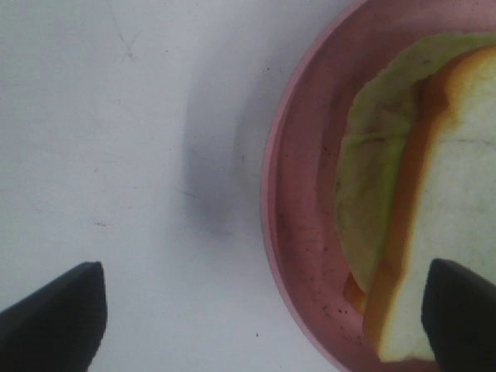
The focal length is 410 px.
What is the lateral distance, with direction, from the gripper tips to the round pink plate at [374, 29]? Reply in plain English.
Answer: Centering the tool tip on the round pink plate at [374, 29] calls for a sideways translation of 5.1 centimeters to the right.
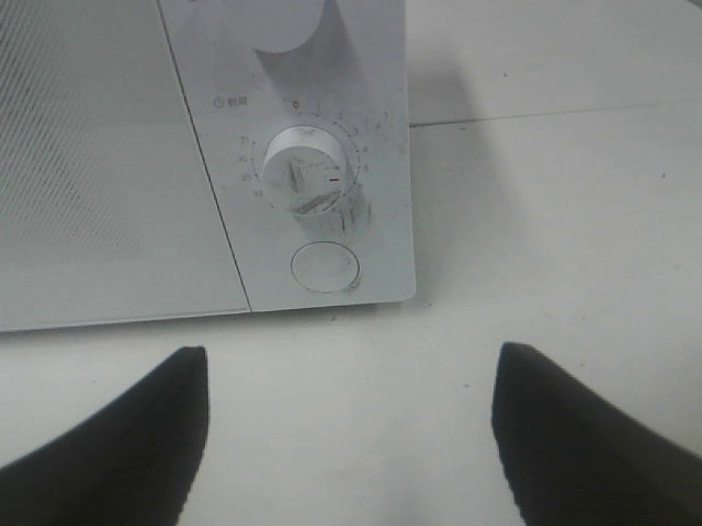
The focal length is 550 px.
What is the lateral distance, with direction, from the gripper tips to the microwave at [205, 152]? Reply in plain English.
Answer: Centering the tool tip on the microwave at [205, 152] calls for a sideways translation of 6.4 centimeters to the left.
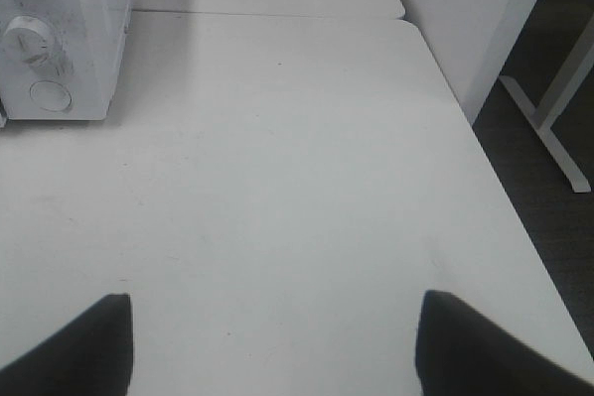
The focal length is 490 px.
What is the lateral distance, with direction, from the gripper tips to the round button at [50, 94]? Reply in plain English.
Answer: Centering the tool tip on the round button at [50, 94] calls for a sideways translation of 20.7 centimeters to the left.
